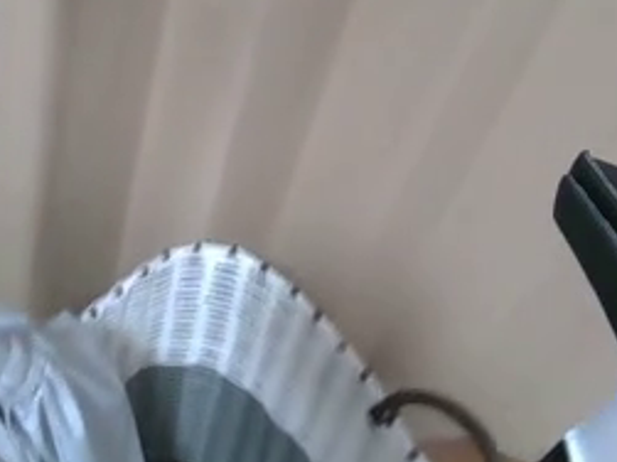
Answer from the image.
(1) From the camera's point of view, is point (372, 15) or point (522, 460) farther away?
Solution: point (522, 460)
(2) Report the depth value at point (389, 187). [metres] A rough figure will do. Number only.
Solution: 0.93
(3) Estimate the distance from the camera to point (421, 97). [metres] A rough figure will do. Number only.
Solution: 0.84
(4) Does point (551, 382) appear closer to the camera than point (308, 99) in this picture?
Solution: No
